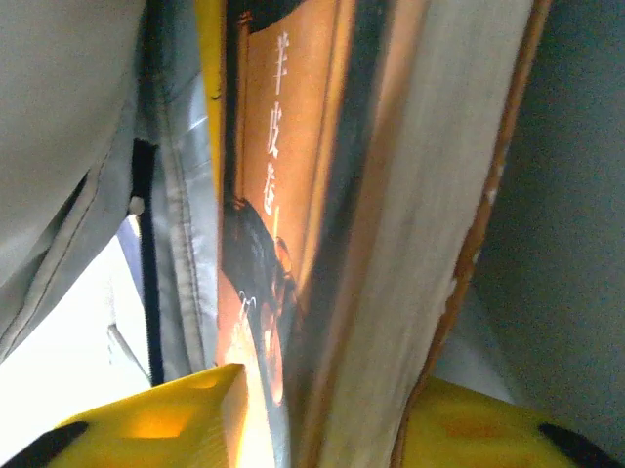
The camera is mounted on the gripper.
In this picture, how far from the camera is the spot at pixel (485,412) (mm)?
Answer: 69 millimetres
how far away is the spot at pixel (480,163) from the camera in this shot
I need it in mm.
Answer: 61 millimetres
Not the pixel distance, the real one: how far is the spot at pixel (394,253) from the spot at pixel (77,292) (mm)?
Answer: 697 millimetres
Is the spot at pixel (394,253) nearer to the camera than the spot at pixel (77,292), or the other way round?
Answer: the spot at pixel (394,253)
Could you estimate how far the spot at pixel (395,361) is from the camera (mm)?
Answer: 69 millimetres
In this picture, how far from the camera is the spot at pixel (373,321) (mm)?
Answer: 66 millimetres
